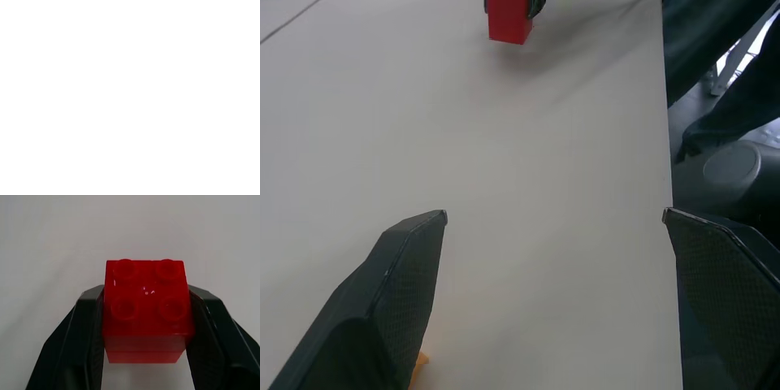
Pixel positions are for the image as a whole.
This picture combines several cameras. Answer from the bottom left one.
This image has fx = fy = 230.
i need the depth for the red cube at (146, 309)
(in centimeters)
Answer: 7.9 centimeters
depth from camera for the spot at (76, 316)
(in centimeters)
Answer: 6.8 centimeters
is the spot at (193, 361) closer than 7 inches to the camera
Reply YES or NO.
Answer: YES
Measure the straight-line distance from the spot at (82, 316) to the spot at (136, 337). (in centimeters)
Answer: 2.0 centimeters
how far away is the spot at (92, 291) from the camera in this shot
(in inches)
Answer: 3.3 inches
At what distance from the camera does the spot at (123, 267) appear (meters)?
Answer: 0.086 meters
